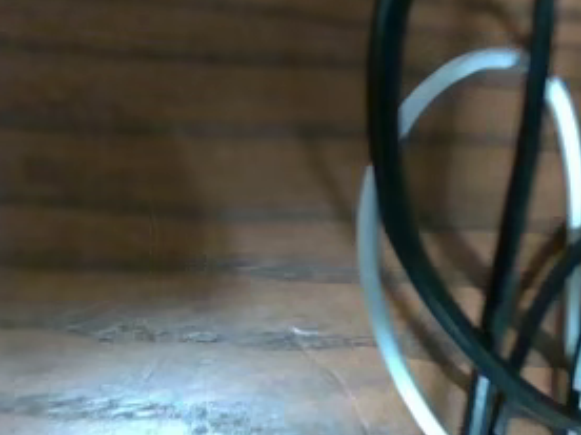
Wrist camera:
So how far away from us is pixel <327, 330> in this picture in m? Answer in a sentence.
Pixel <327, 330> sits about 0.134 meters away.
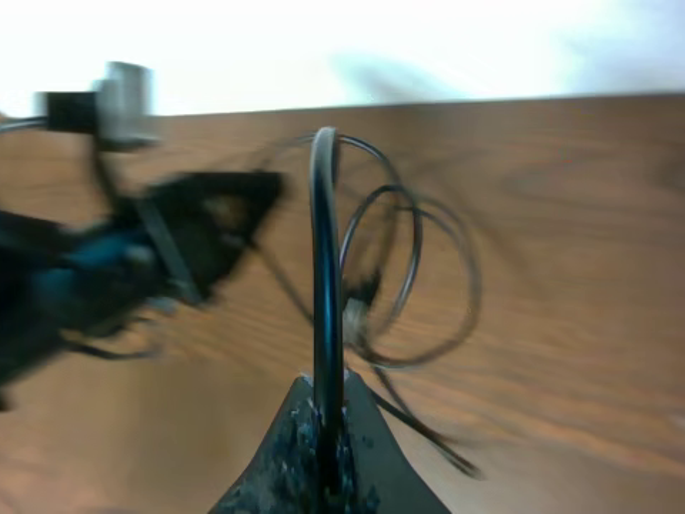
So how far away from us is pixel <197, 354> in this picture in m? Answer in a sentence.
Pixel <197, 354> sits about 0.561 meters away.
